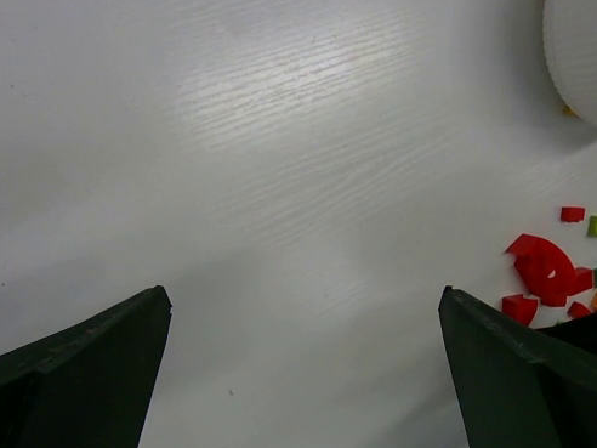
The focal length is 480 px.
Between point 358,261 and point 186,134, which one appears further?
point 358,261

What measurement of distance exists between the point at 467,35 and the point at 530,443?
27.5 centimetres

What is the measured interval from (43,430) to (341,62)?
0.783 feet

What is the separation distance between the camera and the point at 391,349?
1.034 ft

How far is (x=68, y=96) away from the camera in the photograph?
23.1 cm

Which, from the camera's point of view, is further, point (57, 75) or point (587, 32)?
point (587, 32)

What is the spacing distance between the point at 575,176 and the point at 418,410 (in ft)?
0.692

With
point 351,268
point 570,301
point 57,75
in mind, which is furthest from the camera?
point 570,301

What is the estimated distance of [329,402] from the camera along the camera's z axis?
0.305 m

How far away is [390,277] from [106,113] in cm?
19.0

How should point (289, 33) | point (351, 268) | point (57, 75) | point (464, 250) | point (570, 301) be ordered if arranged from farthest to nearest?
point (570, 301)
point (464, 250)
point (351, 268)
point (289, 33)
point (57, 75)

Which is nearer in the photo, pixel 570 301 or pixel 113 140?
pixel 113 140

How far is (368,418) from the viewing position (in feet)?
1.042

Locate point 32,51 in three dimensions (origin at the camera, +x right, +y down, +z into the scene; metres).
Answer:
(-0.121, -0.078, 0.224)

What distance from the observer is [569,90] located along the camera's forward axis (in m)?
0.299

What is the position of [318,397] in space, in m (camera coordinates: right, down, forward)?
(0.013, 0.112, 0.302)

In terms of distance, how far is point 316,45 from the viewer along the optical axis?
0.267 m

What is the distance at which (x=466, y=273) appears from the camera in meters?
0.327

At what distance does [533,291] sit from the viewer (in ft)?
1.140

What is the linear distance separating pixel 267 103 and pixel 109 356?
182 millimetres

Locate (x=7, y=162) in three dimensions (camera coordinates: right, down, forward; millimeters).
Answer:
(-134, -29, 227)

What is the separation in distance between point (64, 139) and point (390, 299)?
0.208 meters

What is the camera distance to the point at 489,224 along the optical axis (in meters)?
0.327
